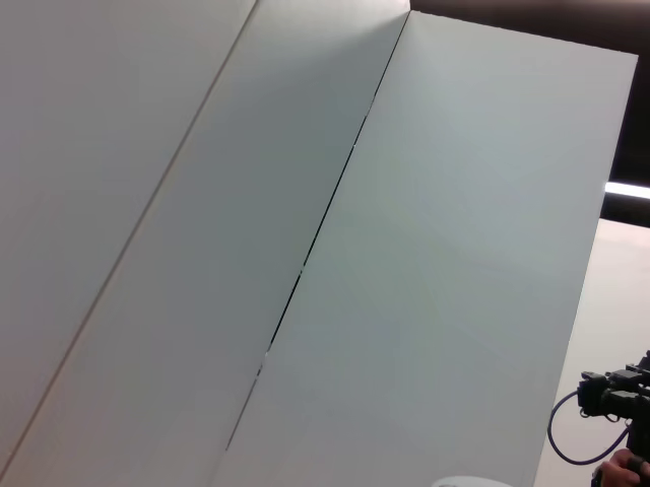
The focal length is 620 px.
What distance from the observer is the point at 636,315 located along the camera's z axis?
2280 millimetres

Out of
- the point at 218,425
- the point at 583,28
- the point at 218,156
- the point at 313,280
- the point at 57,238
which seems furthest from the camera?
the point at 583,28

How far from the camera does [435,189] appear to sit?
3.211ft

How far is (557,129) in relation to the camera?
989 millimetres

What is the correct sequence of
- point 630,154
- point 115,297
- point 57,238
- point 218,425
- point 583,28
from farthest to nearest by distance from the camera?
point 630,154 → point 583,28 → point 218,425 → point 115,297 → point 57,238

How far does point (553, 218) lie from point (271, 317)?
0.445m

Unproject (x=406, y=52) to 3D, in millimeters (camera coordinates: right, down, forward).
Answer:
(155, -341, 1091)

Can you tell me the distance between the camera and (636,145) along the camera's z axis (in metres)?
2.878

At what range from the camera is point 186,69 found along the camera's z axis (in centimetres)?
57.3

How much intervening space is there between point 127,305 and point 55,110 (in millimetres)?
201

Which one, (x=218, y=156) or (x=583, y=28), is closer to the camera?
(x=218, y=156)

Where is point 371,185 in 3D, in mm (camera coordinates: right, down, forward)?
(86, -99, 999)

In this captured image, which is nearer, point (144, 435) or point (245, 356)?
point (144, 435)

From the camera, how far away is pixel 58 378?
0.518 metres

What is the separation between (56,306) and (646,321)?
2.255 meters

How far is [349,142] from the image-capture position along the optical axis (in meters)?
1.003

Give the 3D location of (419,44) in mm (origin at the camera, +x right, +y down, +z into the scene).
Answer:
(179, -356, 1094)

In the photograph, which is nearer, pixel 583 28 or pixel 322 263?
pixel 322 263

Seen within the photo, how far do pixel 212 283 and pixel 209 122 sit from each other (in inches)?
7.45

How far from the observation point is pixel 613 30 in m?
2.518

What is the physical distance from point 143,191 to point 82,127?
0.313ft

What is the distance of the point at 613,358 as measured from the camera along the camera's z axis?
7.350 feet

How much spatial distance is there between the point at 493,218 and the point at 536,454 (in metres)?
0.341
